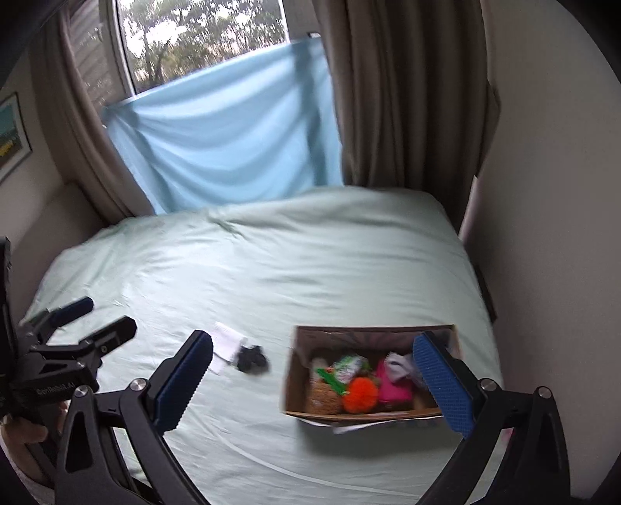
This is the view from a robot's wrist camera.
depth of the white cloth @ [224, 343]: 561 millimeters
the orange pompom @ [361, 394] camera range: 387 millimeters
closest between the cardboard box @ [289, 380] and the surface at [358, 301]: The cardboard box @ [289, 380]
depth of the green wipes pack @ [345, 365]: 426 millimeters
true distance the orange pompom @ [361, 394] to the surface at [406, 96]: 874 millimeters
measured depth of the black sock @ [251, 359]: 509 millimeters
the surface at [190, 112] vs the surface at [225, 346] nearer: The surface at [225, 346]
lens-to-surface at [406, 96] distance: 614 millimeters
